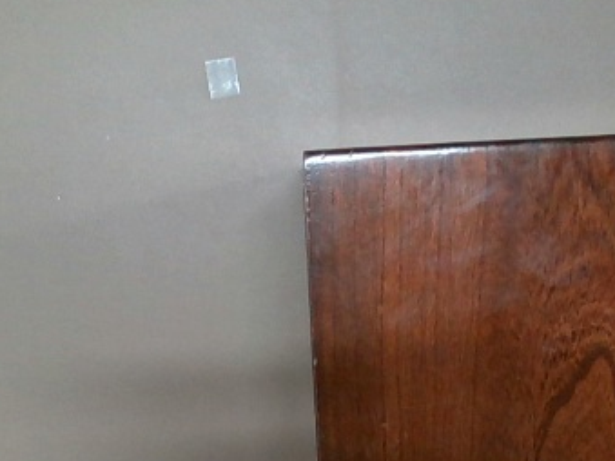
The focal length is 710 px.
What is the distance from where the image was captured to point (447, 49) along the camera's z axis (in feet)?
1.914

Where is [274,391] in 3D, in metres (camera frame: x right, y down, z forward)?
(-0.028, 0.137, 0.588)

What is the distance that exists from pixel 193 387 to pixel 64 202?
18.7 centimetres

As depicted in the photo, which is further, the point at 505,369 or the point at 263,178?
the point at 263,178

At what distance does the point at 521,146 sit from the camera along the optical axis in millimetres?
377

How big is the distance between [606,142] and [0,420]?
51.3 cm

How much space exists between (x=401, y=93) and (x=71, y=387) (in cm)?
36.8

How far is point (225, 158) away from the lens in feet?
1.908

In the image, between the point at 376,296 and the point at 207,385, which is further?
the point at 207,385

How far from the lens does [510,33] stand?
584 mm

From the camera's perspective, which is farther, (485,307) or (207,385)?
(207,385)

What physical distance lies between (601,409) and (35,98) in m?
0.475

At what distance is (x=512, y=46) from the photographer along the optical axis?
1.917 feet

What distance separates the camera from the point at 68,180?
1.899 feet

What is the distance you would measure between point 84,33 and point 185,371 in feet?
0.936

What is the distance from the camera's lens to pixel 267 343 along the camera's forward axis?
0.587 m

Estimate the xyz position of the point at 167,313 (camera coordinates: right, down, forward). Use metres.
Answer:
(-0.118, 0.070, 0.584)

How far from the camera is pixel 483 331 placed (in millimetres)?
380

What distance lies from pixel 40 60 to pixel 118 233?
0.150 m

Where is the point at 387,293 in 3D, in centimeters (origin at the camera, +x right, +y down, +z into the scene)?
(4.3, 3.4, 37.7)

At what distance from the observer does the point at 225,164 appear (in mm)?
582
